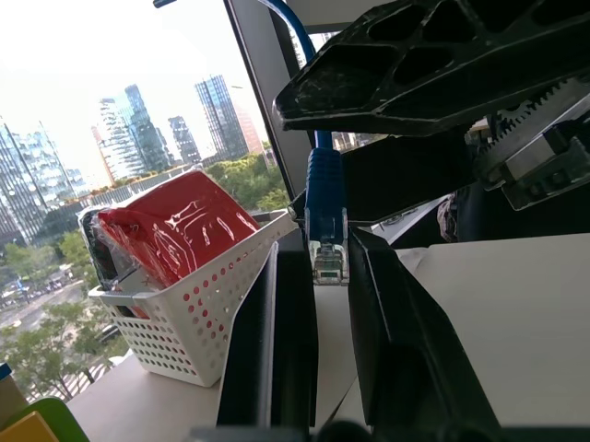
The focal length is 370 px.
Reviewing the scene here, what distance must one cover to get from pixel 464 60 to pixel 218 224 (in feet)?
1.677

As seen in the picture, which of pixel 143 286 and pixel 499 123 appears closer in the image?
pixel 499 123

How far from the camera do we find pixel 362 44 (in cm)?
7.2

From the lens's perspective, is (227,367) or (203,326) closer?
(227,367)

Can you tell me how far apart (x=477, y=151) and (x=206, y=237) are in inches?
18.03

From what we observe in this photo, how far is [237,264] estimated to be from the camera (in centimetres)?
48.0

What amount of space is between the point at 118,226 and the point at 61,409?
0.235 meters

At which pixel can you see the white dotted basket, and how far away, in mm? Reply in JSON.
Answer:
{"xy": [188, 318], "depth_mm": 417}

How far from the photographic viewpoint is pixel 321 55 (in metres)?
0.077

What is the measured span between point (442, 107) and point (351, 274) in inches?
1.68

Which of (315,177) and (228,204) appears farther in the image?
(228,204)

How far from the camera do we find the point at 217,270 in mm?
454

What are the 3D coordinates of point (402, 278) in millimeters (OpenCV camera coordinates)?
(21, 11, 71)

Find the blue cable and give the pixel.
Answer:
[325,190]

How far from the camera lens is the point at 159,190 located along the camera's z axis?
1.801 ft

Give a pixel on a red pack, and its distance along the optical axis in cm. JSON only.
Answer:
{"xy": [176, 230], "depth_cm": 51.2}

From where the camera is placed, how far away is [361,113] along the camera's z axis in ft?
0.241

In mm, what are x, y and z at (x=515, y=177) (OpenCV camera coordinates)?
(67, -14, 110)

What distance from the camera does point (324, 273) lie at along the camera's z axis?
0.093 m

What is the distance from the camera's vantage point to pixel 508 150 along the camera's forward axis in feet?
0.343
